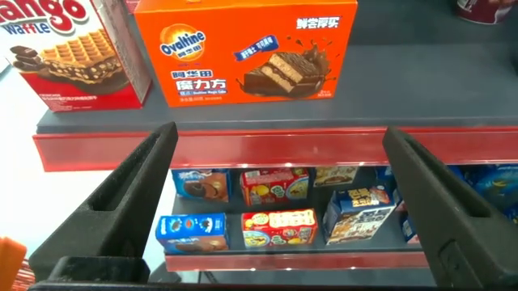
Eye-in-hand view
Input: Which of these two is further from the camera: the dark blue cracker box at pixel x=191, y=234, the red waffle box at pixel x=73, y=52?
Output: dark blue cracker box
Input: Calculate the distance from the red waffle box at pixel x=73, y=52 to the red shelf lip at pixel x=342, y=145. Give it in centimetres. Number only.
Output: 22.7
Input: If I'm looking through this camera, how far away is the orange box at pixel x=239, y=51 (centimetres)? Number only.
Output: 21.3
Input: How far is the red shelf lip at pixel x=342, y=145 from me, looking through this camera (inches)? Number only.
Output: 9.2
